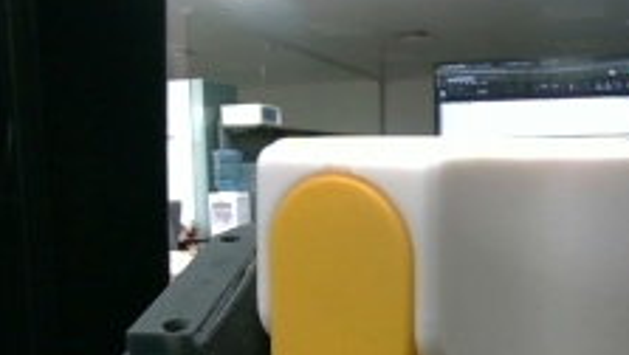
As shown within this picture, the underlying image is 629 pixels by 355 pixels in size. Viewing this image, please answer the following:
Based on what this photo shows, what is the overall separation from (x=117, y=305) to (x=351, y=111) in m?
4.883

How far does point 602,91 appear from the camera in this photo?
3780mm

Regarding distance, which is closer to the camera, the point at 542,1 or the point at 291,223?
the point at 291,223

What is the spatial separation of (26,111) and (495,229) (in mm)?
1451

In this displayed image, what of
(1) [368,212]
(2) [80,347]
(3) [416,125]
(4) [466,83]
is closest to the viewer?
(1) [368,212]

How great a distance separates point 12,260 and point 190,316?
4.641 ft

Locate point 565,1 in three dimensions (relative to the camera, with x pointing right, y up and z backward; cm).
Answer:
(181.4, 127.8, -429.8)

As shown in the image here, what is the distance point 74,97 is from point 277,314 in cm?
145.0

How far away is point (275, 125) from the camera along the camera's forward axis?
5363mm

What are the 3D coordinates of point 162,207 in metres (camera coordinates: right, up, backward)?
(-0.333, -0.070, -1.439)

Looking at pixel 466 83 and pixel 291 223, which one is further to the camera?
pixel 466 83

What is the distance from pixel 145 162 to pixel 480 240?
4.679 feet

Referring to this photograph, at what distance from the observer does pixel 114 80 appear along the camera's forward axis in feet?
4.681

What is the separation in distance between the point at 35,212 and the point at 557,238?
1440 mm

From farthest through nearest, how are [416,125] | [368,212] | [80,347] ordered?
[416,125], [80,347], [368,212]

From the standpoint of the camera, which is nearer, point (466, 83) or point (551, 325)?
point (551, 325)

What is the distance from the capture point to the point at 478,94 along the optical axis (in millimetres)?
4213

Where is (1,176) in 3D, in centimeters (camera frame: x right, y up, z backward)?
(-62.5, -0.2, -135.4)

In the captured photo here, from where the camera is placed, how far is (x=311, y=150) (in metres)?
0.068

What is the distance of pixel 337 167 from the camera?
0.209 ft

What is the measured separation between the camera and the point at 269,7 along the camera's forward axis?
489.1cm

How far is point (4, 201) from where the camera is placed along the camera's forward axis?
1351 millimetres

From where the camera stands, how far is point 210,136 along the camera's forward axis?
524.6 centimetres
